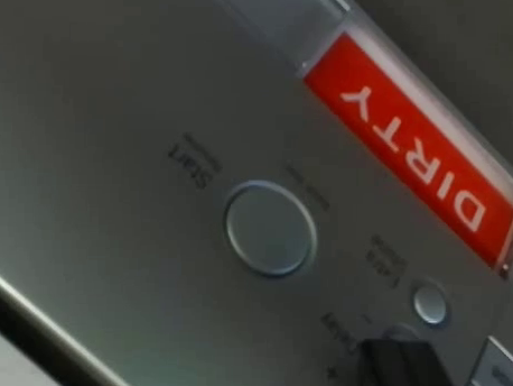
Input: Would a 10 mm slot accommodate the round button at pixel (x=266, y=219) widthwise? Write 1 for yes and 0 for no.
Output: 0
